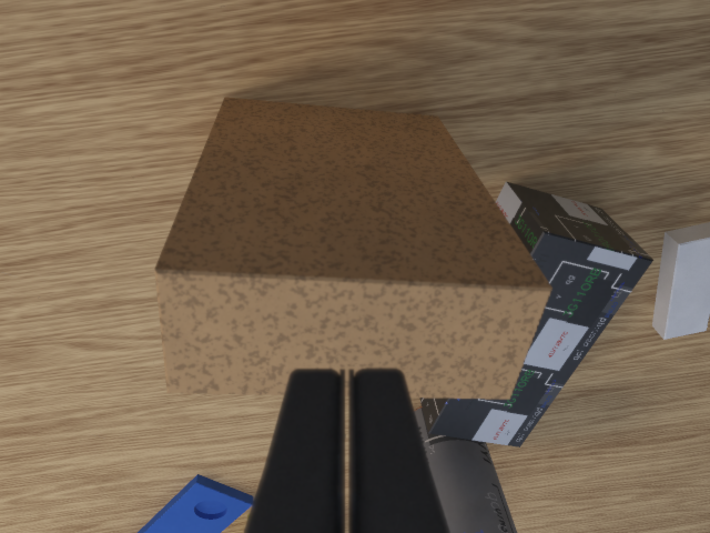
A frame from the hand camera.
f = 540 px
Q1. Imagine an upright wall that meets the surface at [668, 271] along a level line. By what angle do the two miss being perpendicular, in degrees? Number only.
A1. 89

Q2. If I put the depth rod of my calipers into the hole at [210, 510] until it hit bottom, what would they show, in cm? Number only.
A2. 0.5

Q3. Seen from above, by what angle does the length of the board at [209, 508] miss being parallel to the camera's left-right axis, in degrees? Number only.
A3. 49

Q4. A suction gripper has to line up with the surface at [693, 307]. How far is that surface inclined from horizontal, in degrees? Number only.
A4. 0

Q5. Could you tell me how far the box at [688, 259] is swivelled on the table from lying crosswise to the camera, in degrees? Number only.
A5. 78

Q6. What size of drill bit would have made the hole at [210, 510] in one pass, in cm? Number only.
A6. 2.8

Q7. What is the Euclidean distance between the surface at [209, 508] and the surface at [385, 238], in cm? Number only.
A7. 39.2

